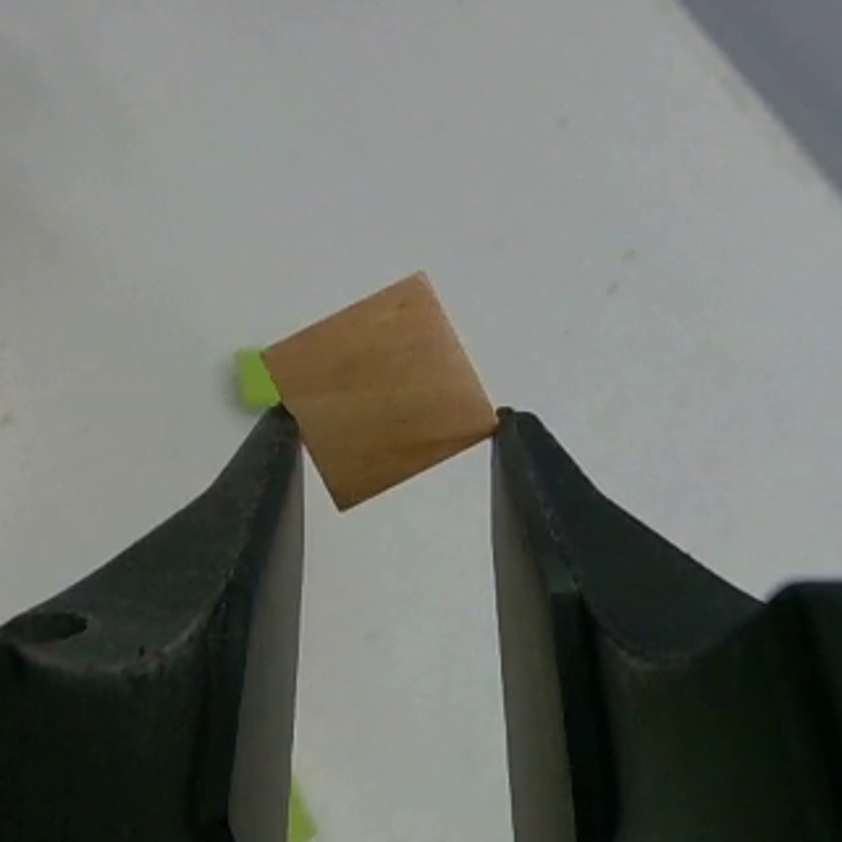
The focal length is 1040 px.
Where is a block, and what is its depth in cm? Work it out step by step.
Location: (381, 386)
Edge pixels: (341, 311), (421, 470)
Apparent size = sqrt((421 - 341)**2 + (470 - 311)**2) = 178 px
Actual size ~ 2.3 cm
Depth = focal length * actual size / apparent size = 1040 * 2.3 / 178 = 13.4 cm
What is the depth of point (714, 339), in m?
0.55
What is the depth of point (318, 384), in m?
0.14
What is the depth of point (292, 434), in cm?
13.0
